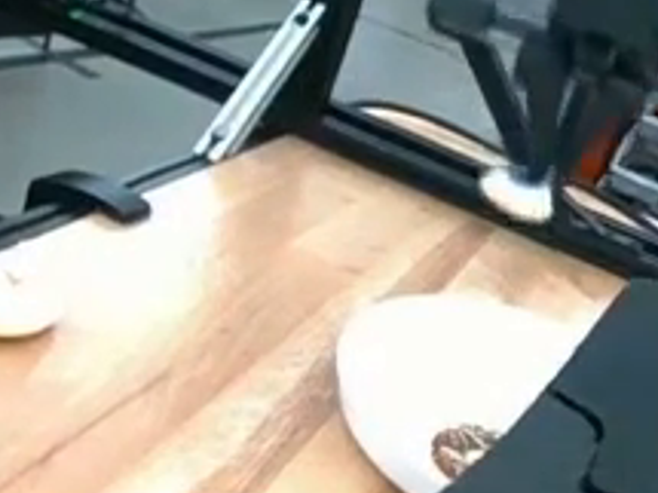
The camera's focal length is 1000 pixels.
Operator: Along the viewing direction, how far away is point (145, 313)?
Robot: 507 millimeters.
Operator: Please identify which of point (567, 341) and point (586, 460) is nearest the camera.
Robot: Point (586, 460).
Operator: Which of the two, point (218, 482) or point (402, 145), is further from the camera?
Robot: Point (402, 145).
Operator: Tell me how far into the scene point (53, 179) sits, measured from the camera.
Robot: 597 millimeters.
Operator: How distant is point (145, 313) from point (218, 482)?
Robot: 120 millimeters.
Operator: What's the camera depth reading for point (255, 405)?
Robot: 463 millimeters.
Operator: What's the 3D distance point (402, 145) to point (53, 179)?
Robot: 294 millimeters.
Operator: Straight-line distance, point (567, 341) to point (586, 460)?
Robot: 518 millimeters.
